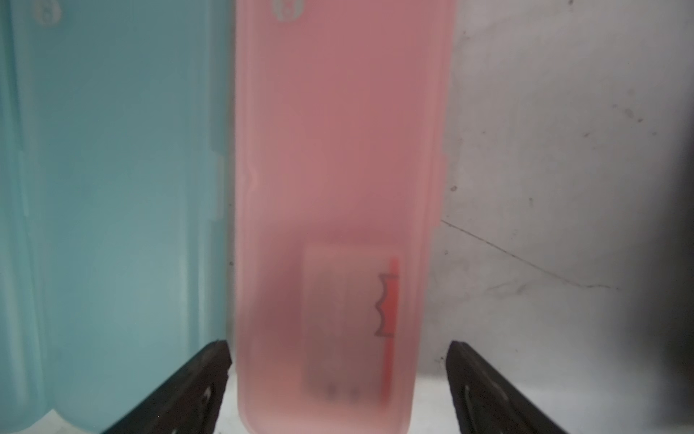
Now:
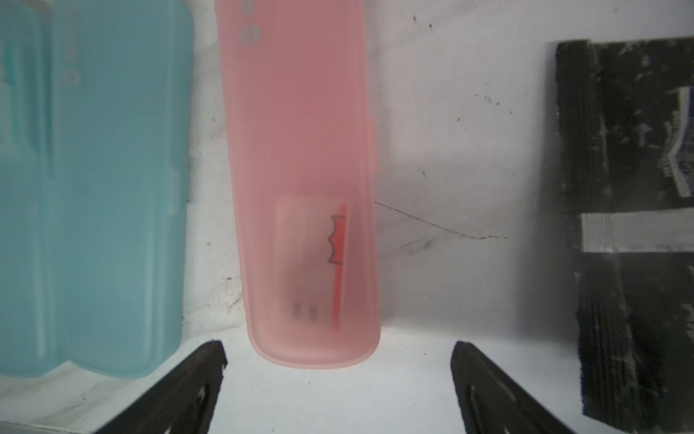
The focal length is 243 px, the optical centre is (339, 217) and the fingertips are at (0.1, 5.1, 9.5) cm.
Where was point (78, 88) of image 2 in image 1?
[59, 32]
